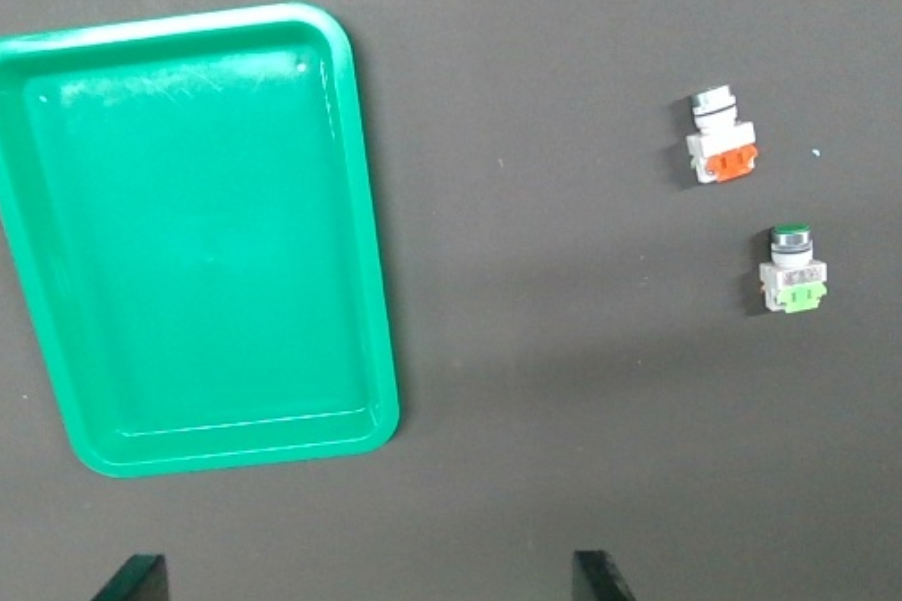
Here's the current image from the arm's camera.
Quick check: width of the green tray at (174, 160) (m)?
I'd put it at 0.266 m.
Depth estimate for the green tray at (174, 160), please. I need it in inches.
The green tray at (174, 160) sits about 20.0 in away.
